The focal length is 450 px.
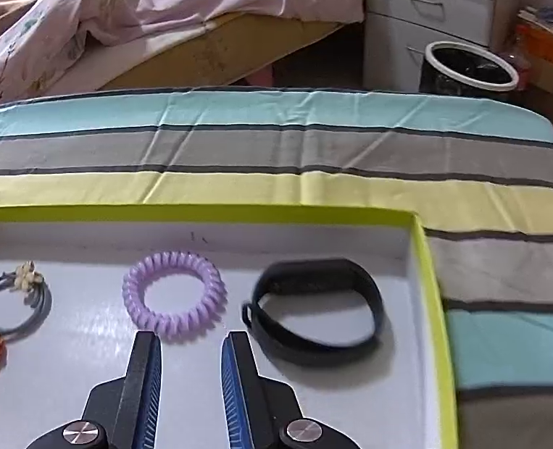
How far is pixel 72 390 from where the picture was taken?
0.608 feet

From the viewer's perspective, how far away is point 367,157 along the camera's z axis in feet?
1.00

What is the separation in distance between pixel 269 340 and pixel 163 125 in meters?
0.22

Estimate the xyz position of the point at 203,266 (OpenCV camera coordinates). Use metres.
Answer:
(-0.038, 0.022, 0.230)

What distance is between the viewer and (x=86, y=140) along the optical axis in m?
0.34

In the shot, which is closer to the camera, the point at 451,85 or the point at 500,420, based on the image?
the point at 500,420

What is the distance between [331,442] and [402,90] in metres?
1.34

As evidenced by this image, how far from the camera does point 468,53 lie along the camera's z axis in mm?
1027

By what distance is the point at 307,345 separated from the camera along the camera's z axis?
18.7 cm

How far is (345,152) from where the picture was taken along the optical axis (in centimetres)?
31.0

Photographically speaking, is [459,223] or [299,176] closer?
[459,223]

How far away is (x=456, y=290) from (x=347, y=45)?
1266 mm

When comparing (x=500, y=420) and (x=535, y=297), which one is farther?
(x=535, y=297)

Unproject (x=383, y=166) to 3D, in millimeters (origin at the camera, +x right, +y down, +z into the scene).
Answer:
(75, -40, 301)

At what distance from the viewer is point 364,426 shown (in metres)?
0.18

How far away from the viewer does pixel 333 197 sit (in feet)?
0.91

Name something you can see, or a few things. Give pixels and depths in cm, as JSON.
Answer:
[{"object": "cream flower", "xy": [11, 304], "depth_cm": 22.0}]

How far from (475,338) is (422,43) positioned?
44.97 inches
